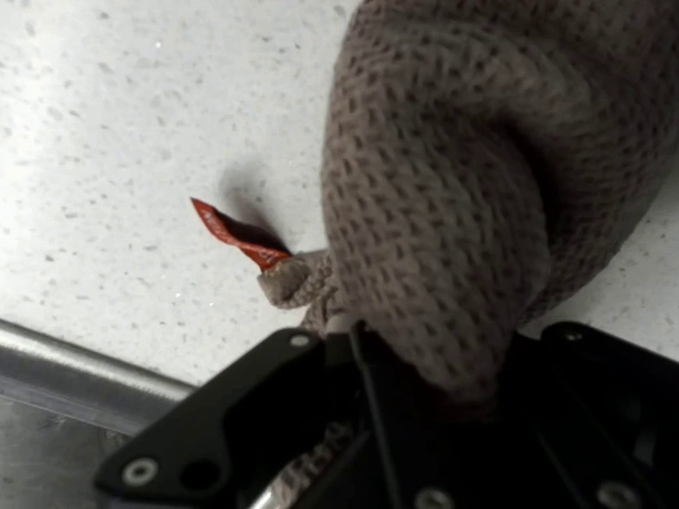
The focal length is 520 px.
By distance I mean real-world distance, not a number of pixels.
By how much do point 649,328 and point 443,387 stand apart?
14.9 centimetres

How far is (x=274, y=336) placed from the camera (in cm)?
12.1

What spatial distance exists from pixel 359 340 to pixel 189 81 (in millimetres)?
92

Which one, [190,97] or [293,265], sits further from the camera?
[293,265]

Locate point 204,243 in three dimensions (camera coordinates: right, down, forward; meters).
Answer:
(-0.048, -0.004, 0.181)

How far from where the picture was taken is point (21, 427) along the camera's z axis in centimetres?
42.7

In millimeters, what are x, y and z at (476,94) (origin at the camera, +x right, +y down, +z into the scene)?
(30, -35, 115)

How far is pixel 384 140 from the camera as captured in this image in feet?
0.378

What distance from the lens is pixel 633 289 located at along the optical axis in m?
0.205

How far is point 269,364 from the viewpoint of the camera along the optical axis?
0.109 m

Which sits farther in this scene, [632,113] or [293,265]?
[293,265]

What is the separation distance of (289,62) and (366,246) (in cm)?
6.5

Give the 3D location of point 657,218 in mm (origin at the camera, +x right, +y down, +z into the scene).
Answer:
(110, -12, 187)

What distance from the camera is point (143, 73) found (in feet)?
0.483

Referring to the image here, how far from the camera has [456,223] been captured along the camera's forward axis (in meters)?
0.110

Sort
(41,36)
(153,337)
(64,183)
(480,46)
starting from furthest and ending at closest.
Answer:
(153,337)
(64,183)
(41,36)
(480,46)

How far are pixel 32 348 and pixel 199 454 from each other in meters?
0.158

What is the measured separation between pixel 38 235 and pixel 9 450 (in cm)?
37.1

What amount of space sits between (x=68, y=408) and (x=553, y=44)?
23.2cm

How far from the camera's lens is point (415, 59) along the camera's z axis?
115mm

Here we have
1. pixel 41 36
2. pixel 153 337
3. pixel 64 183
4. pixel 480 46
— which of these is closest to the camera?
pixel 480 46

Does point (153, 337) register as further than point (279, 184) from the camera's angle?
Yes

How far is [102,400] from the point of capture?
0.223m
